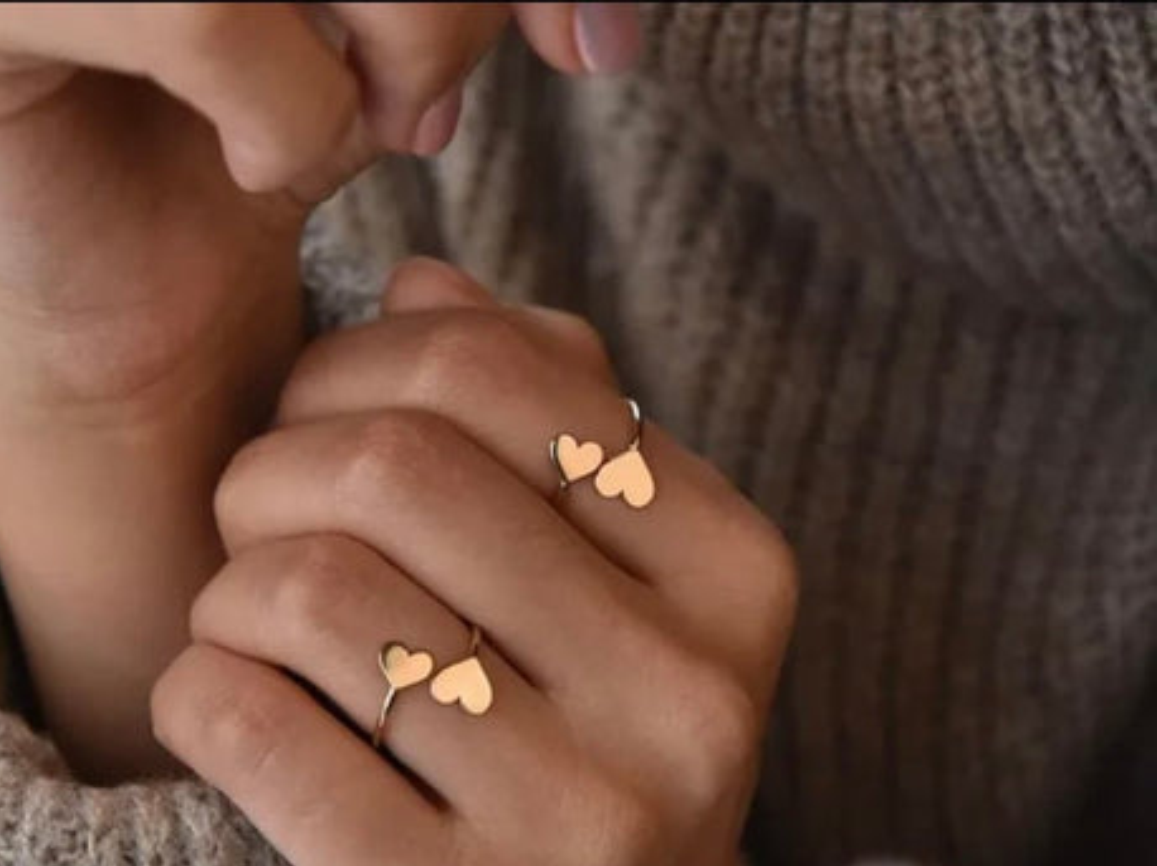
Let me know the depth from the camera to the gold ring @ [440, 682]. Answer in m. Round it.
0.41
